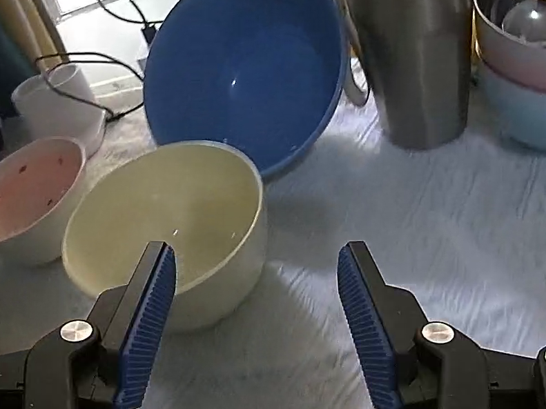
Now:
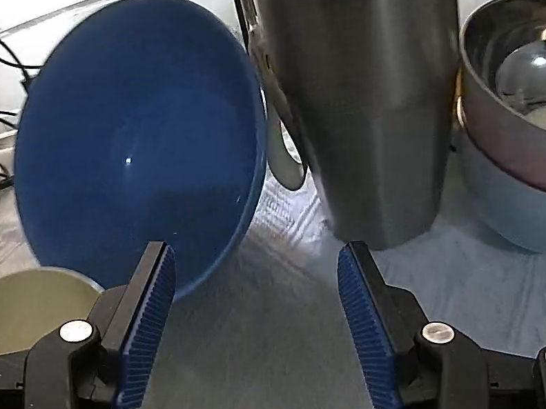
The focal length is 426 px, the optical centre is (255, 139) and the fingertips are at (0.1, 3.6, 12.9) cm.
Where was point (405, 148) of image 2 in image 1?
[439, 65]
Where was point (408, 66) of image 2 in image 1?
[438, 5]
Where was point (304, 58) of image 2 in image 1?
[374, 0]
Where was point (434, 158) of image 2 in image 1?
[459, 78]
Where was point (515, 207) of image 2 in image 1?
[521, 112]
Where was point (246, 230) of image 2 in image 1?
[322, 131]
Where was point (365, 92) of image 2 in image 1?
[412, 20]
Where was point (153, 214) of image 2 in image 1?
[251, 122]
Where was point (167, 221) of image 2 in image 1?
[265, 127]
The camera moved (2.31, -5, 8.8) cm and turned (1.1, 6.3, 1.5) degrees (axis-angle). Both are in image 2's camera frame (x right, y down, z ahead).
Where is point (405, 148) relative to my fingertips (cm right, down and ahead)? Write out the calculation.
Same point in image 1: (439, 65)
Lens distortion: too large to triangulate
Estimated depth ~ 17.7 cm
Right of the camera ~ 6.5 cm
Down from the camera ~ 0.4 cm
From the fingertips = (right, down, depth) - fingertips = (6.5, 0.4, 17.7) - (0.1, 3.6, 12.9) = (6.4, -3.2, 4.8) cm
Would the fingertips close on that exact spot? no
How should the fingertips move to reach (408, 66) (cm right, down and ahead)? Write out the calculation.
Same point in image 1: (438, 5)
Lens distortion: too large to triangulate
Estimated depth ~ 15.1 cm
Right of the camera ~ 5.8 cm
Down from the camera ~ -2.7 cm
From the fingertips = (right, down, depth) - fingertips = (5.8, -2.7, 15.1) - (0.1, 3.6, 12.9) = (5.7, -6.3, 2.2) cm
Would the fingertips close on that exact spot? no
